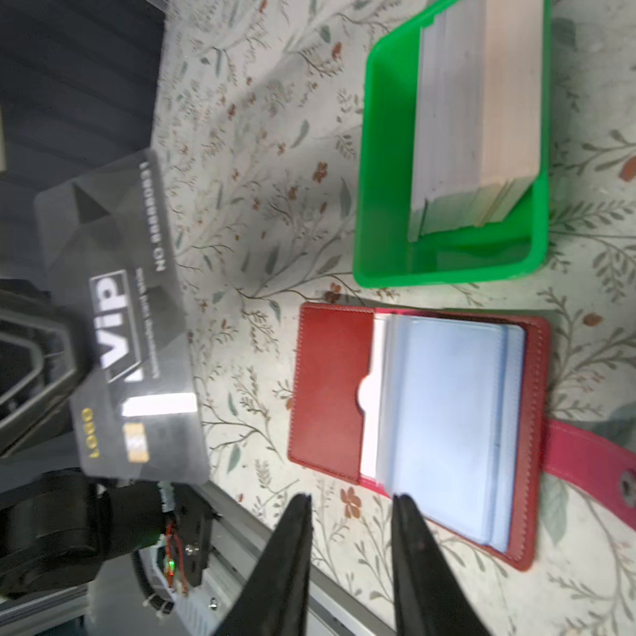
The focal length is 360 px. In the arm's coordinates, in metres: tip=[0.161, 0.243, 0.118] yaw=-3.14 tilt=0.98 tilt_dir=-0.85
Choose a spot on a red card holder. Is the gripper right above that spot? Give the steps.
Red card holder: at (334, 396)
Going straight down, the gripper lands at: (498, 460)
Offset right in the image ≈ -0.102 m
Offset up in the image ≈ 0.026 m
Image right, in the arm's axes = (cos(yaw), sin(yaw)) = (cos(-3.14), sin(-3.14)) = (-1.000, -0.002)
Image up, in the arm's axes = (-sin(yaw), cos(yaw)) = (0.002, -1.000)
Move = offset right × image right + offset up × image up = -0.102 × (-1.000, -0.002) + 0.026 × (0.002, -1.000) = (0.102, -0.026) m
Goal = tip + move = (0.161, 0.243) + (0.102, -0.026) = (0.263, 0.217) m
Distance to move = √(0.102² + (-0.026)²) = 0.105 m
Lined up (within 0.02 m)? 0.105 ≥ 0.02, so no
